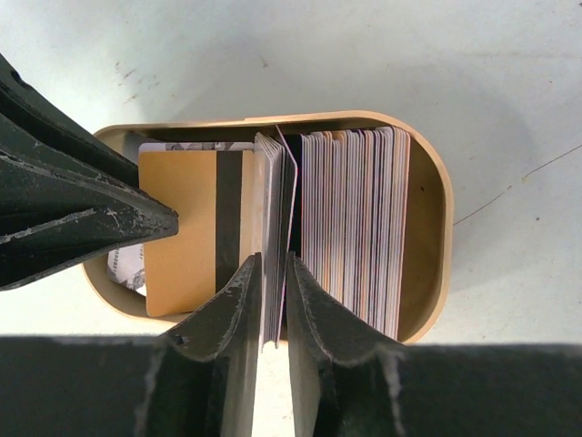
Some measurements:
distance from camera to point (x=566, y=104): 0.164 m
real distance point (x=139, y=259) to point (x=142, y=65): 0.114 m
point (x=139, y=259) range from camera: 0.210 m
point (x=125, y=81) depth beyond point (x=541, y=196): 0.061 m
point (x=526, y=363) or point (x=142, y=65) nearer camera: Point (x=526, y=363)
